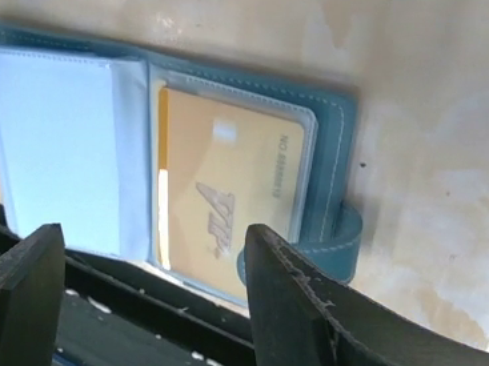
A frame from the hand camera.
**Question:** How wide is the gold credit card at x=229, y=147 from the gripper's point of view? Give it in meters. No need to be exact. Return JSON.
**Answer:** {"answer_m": 0.05}

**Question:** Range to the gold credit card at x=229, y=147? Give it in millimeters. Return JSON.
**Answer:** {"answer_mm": 205}

